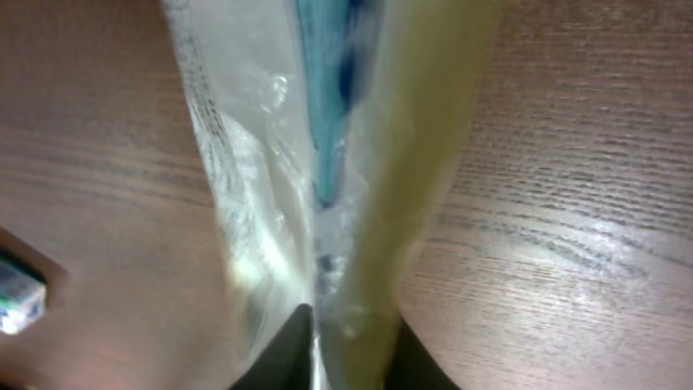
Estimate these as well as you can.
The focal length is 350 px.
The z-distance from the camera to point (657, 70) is 4.2in.
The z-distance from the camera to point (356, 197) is 6.0in.
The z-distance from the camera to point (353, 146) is 5.6in.
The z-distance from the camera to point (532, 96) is 4.7in.
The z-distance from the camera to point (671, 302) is 5.4in.
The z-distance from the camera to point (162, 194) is 7.5in.
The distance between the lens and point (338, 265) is 6.9in.
